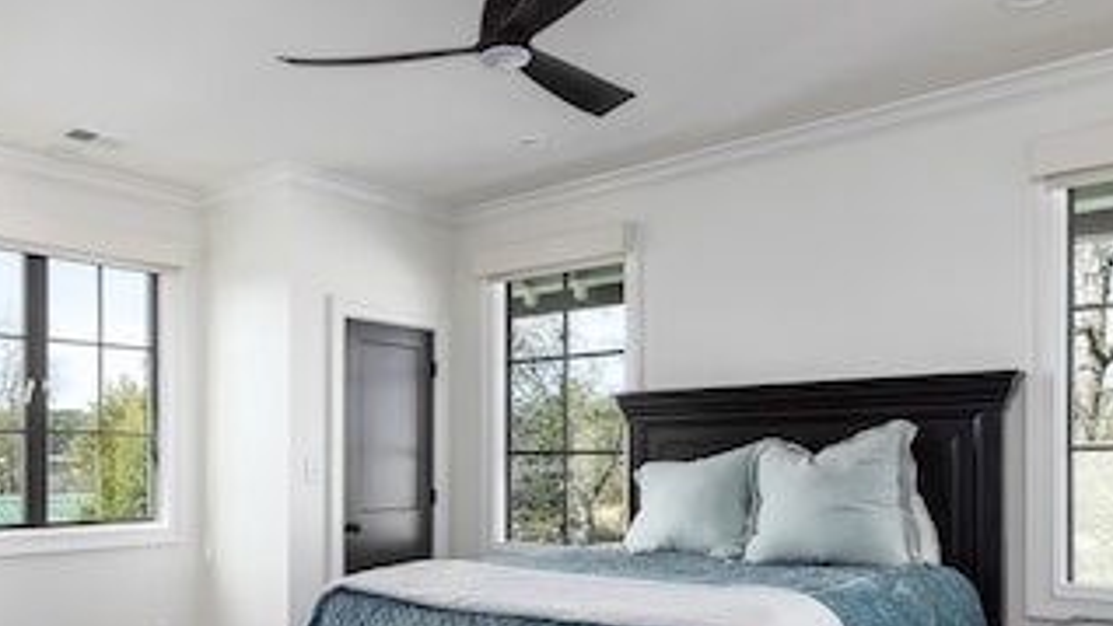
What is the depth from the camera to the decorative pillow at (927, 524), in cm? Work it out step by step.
Edges: (917, 492), (933, 565)
Physical size across the line of sight ≈ 27.5 cm
Apparent size = √((933 - 917)² + (565 - 492)²) = 75 px
Focal length ≈ 1020 px
Distance = focal length × physical size / apparent size = 1020 × 27.5 / 75 = 374.0 cm
